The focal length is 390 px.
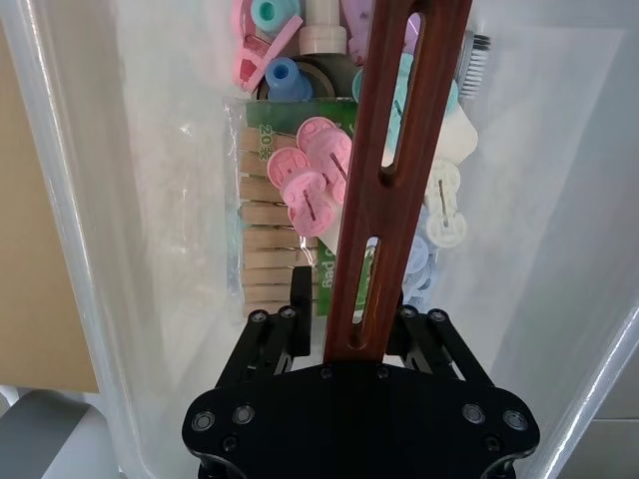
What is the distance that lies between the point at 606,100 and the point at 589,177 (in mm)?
47

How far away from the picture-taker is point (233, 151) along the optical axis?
0.782 feet

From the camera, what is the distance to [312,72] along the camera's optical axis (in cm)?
20.3

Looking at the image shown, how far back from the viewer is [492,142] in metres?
0.239

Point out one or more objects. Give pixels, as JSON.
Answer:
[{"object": "slotted bar", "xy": [385, 181]}]

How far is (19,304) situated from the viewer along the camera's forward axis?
38.0cm

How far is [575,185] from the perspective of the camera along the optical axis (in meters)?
0.251

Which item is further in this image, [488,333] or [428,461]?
[488,333]

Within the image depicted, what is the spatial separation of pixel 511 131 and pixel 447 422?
19.2 centimetres

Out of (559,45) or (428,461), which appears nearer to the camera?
(428,461)

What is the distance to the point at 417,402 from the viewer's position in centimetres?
11.3

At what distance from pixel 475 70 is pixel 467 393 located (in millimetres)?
179

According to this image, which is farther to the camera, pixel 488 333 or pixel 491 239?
pixel 488 333

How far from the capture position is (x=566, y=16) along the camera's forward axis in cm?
20.8

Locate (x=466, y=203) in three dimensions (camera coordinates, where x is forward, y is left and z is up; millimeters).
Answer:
(257, -98, 24)

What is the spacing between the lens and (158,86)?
0.764 feet

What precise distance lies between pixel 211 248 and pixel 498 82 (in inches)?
8.54

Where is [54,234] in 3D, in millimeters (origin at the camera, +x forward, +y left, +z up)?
(339, 230, 5)
